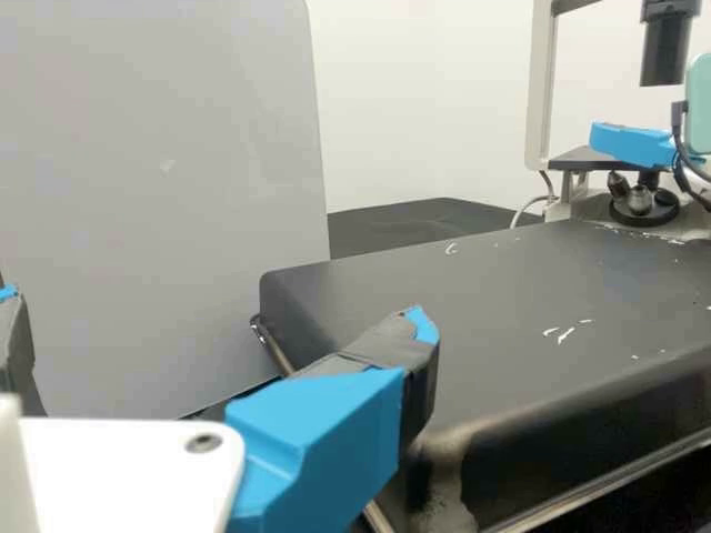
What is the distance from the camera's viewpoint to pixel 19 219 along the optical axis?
1.183 ft

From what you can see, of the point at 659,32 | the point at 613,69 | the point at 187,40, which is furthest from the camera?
the point at 613,69

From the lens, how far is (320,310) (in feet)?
1.149

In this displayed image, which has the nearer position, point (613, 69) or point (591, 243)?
point (591, 243)

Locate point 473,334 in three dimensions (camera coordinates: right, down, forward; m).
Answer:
(0.072, 0.040, 0.297)

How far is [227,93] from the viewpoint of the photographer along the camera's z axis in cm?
41.5

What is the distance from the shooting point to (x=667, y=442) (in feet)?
0.838

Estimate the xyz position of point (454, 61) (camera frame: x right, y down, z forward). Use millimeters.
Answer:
(275, -558, 1352)

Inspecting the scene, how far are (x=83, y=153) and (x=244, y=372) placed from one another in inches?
9.11

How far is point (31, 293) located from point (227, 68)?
0.756 feet

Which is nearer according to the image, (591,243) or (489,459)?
(489,459)

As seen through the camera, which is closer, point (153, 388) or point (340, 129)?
point (153, 388)

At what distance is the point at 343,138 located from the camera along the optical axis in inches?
51.85

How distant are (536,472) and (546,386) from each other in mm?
40

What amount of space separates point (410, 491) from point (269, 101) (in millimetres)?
345

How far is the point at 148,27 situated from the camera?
1.235ft

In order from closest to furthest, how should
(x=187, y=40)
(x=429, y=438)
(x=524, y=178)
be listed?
(x=429, y=438) < (x=187, y=40) < (x=524, y=178)

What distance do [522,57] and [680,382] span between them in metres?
1.122

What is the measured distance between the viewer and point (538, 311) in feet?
1.057

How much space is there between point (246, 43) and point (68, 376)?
30.5 centimetres

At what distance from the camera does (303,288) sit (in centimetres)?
39.4

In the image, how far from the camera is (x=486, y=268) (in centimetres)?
40.9

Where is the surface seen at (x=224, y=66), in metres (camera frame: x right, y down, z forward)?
(-0.105, -0.166, 0.410)
